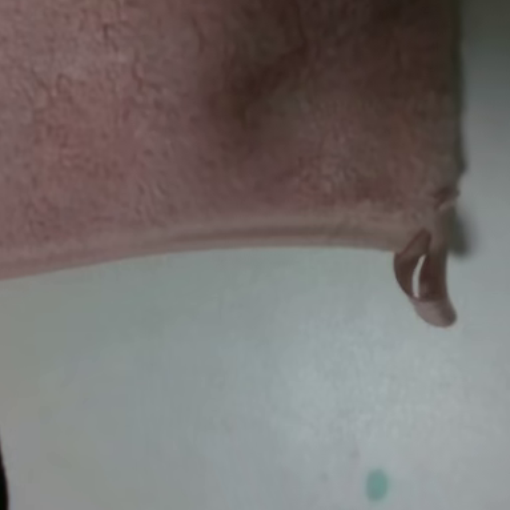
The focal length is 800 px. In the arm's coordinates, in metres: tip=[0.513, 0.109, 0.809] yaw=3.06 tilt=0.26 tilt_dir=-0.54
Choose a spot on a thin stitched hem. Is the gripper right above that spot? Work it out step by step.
Thin stitched hem: at (136, 243)
Going straight down, the gripper lands at: (379, 310)
Error right in the image ≈ -0.057 m
Error up in the image ≈ 0.012 m
Image right, in the arm's axes = (cos(yaw), sin(yaw)) = (cos(3.06), sin(3.06)) = (-0.997, 0.082)
Image up, in the arm's axes = (-sin(yaw), cos(yaw)) = (-0.082, -0.997)
Move = error right × image right + error up × image up = -0.057 × (-0.997, 0.082) + 0.012 × (-0.082, -0.997) = (0.056, -0.017) m
Target = tip + move = (0.513, 0.109) + (0.056, -0.017) = (0.569, 0.092) m
Length of the move = √(0.056² + (-0.017)²) = 0.059 m
Lined up (within 0.02 m)? 0.059 ≥ 0.02, so no
